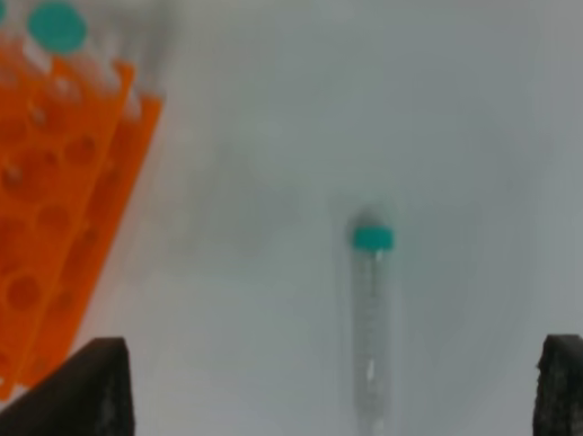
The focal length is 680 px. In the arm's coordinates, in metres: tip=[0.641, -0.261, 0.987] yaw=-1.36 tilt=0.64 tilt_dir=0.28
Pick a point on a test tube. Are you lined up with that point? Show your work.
Test tube: pixel (373, 331)
Spot straight below the gripper: (326, 377)
Offset right in the picture ~ 0.024 m
Offset up in the picture ~ 0.022 m
Picture right, in the arm's axes = (cos(yaw), sin(yaw)) = (cos(-1.36), sin(-1.36)) = (0.209, -0.978)
Picture up, in the arm's axes = (-sin(yaw), cos(yaw)) = (0.978, 0.209)
Move = offset right * picture right + offset up * picture up = 0.024 * (0.209, -0.978) + 0.022 * (0.978, 0.209) = (0.027, -0.019) m
New position = tip + move = (0.641, -0.261) + (0.027, -0.019) = (0.668, -0.280) m
Length of the move = sqrt(0.027**2 + (-0.019)**2) = 0.033 m
Lined up (within 0.02 m)? 0.033 >= 0.02, so no
